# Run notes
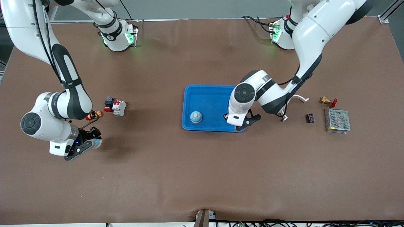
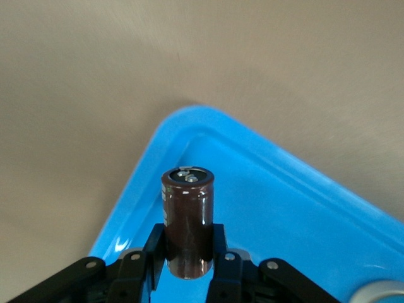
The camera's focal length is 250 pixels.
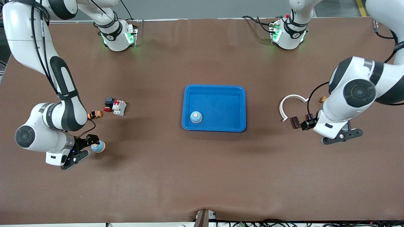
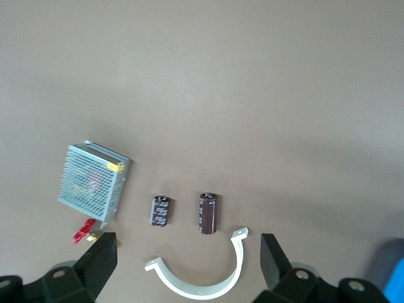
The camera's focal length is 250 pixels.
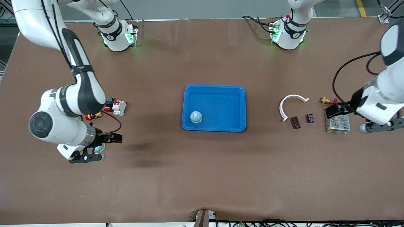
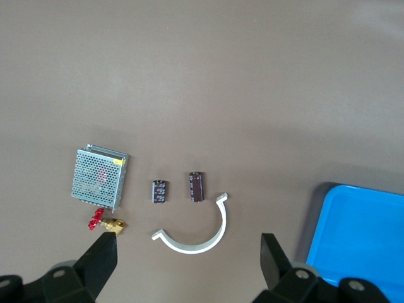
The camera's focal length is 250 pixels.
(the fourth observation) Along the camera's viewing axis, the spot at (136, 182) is four hundred forty-four millimetres out.
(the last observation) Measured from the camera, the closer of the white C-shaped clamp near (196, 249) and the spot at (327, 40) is the spot at (327, 40).
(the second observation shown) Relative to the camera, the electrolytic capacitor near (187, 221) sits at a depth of one hundred thirty-two millimetres.
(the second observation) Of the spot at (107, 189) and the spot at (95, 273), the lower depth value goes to the spot at (95, 273).
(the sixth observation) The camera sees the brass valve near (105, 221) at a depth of five hundred sixty-three millimetres.
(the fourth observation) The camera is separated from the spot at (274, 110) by three hundred sixty-nine millimetres.
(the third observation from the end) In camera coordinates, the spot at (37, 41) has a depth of four hundred forty-nine millimetres.
